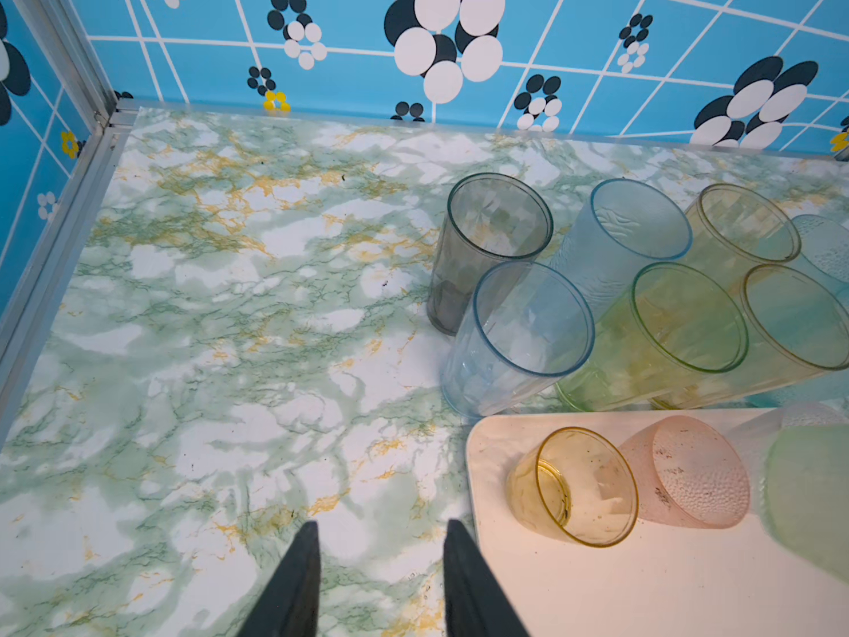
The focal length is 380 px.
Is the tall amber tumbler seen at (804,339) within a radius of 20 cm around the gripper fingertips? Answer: No.
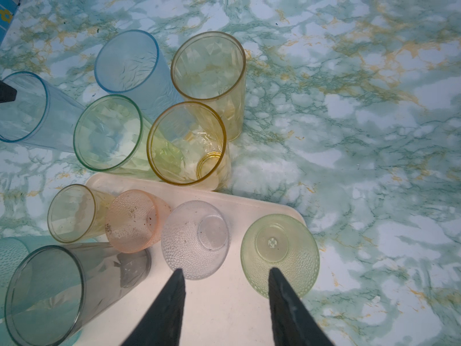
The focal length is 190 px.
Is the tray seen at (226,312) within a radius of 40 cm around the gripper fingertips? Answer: Yes.
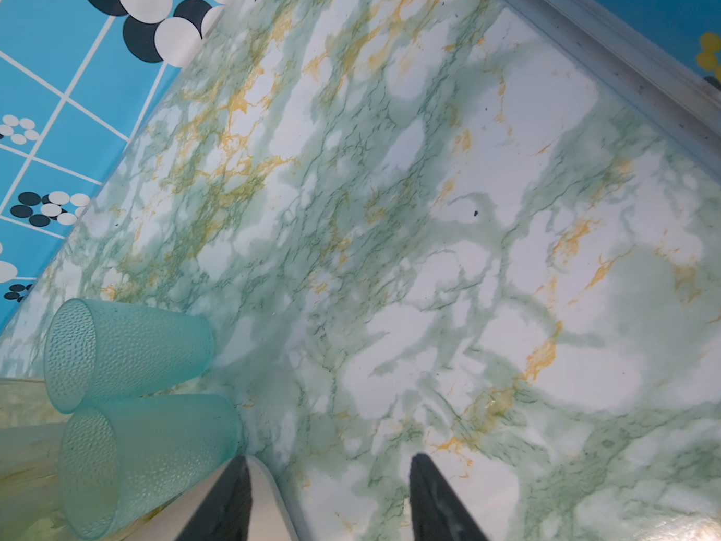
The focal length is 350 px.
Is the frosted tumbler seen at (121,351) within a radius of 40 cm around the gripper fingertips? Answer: Yes.
